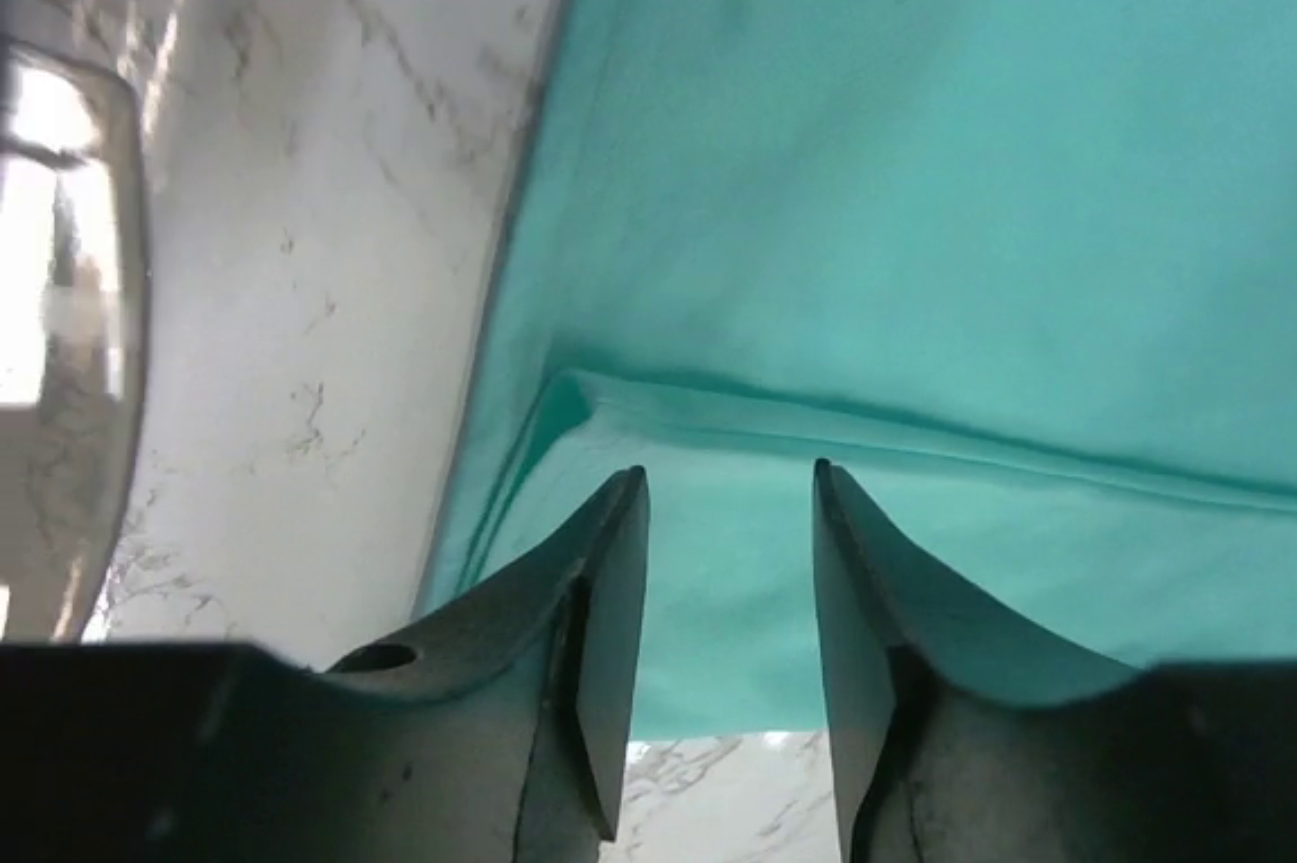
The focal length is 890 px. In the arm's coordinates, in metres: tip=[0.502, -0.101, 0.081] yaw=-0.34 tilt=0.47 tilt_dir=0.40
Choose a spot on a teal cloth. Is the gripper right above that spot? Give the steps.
Teal cloth: at (990, 168)
Where the gripper would land: (625, 306)
Error right in the picture ≈ 0.093 m
Error up in the picture ≈ 0.021 m
Picture right, in the arm's axes = (cos(yaw), sin(yaw)) = (cos(-0.34), sin(-0.34)) = (0.943, -0.333)
Picture up, in the arm's axes = (-sin(yaw), cos(yaw)) = (0.333, 0.943)
Move = error right · picture right + error up · picture up = 0.093 · (0.943, -0.333) + 0.021 · (0.333, 0.943) = (0.095, -0.011) m
New position = tip + move = (0.502, -0.101) + (0.095, -0.011) = (0.597, -0.112) m
Length of the move = √(0.095² + (-0.011)²) = 0.096 m
Lined up (within 0.02 m)? 0.096 ≥ 0.02, so no
